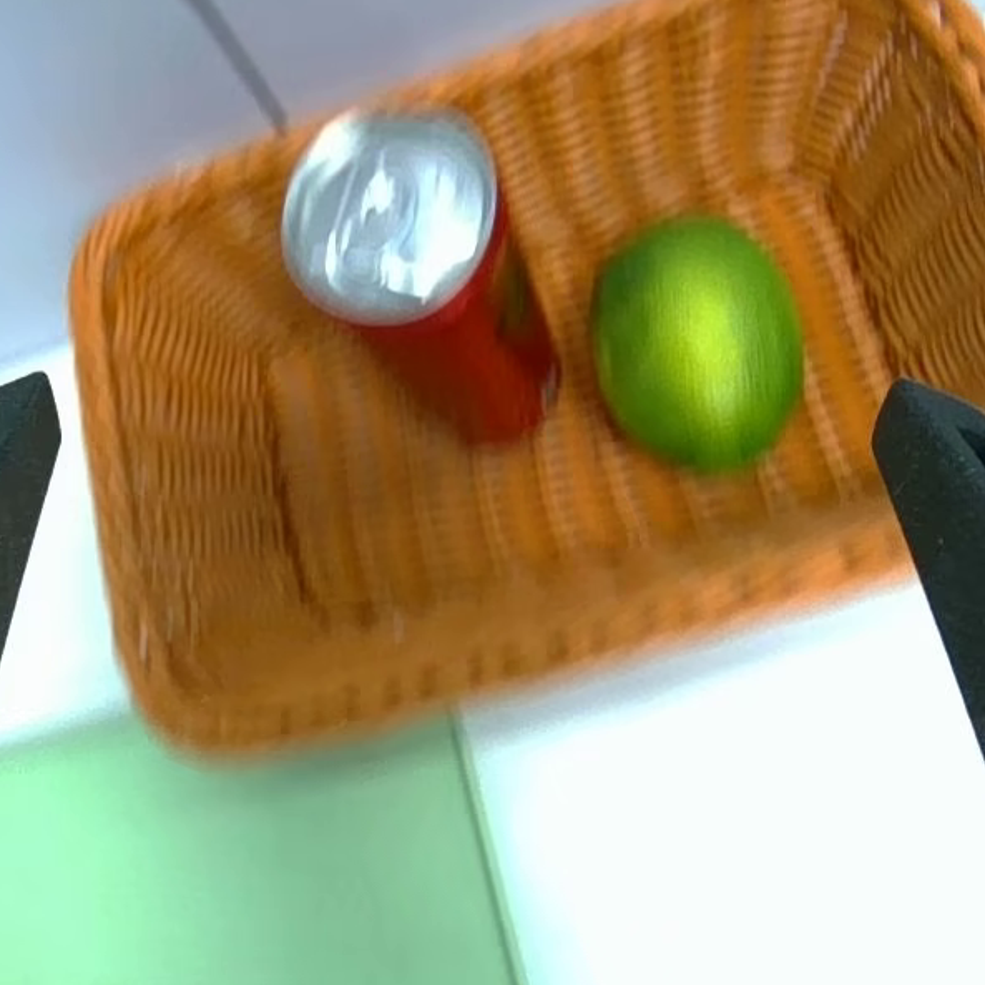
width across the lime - 6.3 centimetres
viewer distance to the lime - 32.2 centimetres
